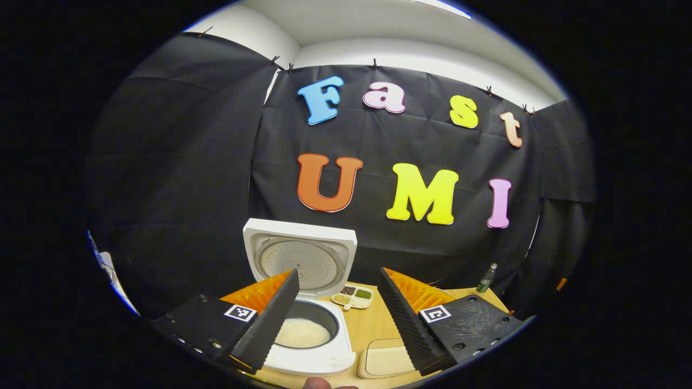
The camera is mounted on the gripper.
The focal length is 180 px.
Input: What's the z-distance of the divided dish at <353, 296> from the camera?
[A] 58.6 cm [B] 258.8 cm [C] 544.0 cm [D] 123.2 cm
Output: A
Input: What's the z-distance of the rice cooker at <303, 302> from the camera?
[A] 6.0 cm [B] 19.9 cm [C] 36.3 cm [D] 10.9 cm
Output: C
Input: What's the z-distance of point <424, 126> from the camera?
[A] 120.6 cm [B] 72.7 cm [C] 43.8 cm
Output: B
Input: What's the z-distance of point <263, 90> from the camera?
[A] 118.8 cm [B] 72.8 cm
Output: B
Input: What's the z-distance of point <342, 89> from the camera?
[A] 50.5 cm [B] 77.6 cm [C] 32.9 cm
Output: B
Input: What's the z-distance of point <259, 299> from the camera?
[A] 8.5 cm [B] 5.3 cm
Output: A
